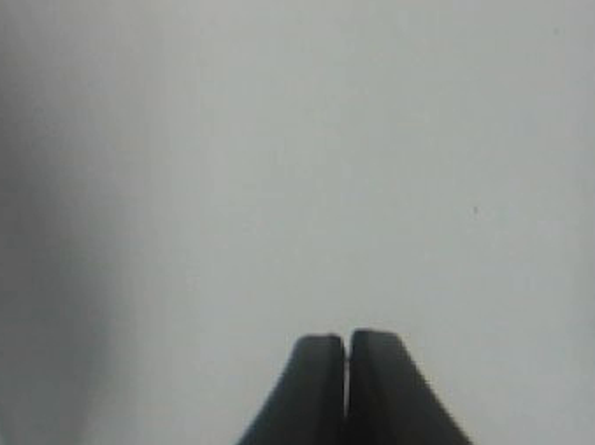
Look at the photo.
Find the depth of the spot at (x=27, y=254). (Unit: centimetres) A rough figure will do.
It's about 30 centimetres away.
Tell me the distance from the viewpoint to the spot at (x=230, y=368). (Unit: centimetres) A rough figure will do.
It's 26 centimetres away.
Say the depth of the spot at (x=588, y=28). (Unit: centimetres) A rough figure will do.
About 20 centimetres.
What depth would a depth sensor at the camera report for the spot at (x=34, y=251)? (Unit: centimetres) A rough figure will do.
It's roughly 30 centimetres from the lens.
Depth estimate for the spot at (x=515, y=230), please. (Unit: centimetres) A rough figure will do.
Maybe 21 centimetres.
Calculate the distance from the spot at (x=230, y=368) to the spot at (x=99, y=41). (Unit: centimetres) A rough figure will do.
I'd say 11 centimetres.
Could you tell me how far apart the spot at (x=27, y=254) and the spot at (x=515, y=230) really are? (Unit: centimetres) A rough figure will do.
I'd say 17 centimetres.
